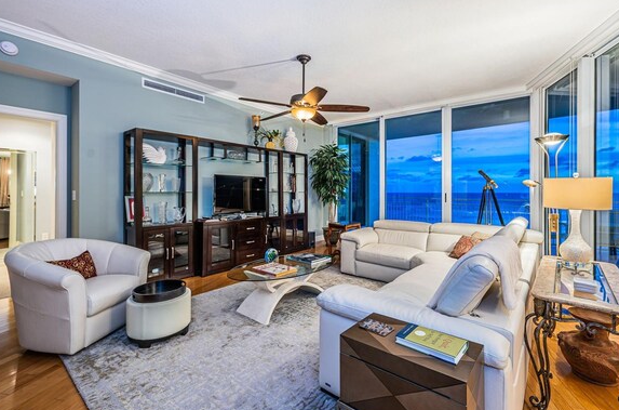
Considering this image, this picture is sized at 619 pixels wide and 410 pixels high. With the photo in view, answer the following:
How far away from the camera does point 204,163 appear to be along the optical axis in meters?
4.62

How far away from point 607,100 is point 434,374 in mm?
3644

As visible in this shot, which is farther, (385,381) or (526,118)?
(526,118)

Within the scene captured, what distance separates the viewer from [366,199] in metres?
6.47

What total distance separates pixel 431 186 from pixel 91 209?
5265 millimetres

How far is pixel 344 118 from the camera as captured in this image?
625cm

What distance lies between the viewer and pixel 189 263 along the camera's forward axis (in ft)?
13.4

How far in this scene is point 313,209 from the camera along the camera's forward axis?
6672 mm

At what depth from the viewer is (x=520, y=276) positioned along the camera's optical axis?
2.02m

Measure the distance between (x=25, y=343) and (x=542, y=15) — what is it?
509cm

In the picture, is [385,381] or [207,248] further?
[207,248]

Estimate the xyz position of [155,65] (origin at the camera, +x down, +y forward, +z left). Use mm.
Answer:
(-1787, 3757, 1974)

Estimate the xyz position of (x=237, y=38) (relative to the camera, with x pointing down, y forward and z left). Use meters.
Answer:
(-1.72, 3.02, 0.75)

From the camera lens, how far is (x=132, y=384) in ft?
6.15

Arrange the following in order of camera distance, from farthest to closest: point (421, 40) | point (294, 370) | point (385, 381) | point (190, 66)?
point (190, 66) > point (421, 40) > point (294, 370) > point (385, 381)

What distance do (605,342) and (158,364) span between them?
3.04 m

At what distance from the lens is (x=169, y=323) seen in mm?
2340

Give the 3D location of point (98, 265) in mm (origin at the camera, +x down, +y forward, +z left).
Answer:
(587, 2881, 2048)

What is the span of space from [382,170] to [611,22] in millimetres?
3753

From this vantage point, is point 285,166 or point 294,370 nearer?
point 294,370

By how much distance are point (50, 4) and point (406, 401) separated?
3.86 metres

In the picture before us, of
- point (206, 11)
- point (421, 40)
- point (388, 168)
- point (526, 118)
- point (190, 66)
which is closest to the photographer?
point (206, 11)

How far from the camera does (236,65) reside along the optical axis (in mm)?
3690
